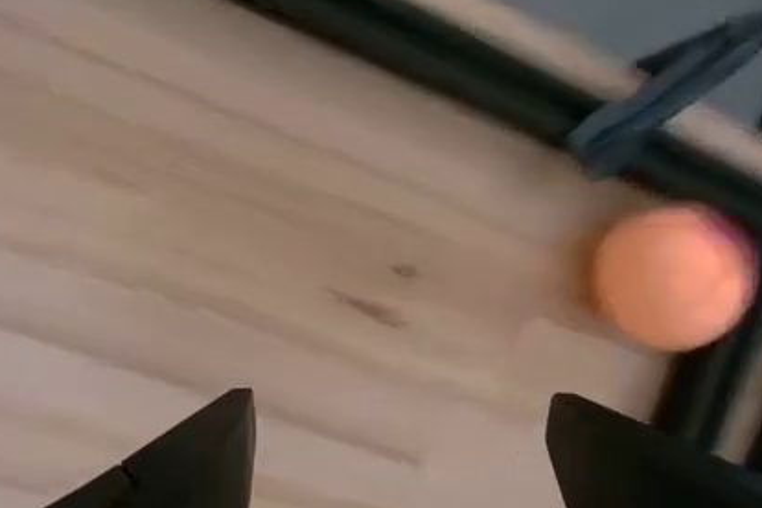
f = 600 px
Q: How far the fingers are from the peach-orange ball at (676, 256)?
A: 14.9cm
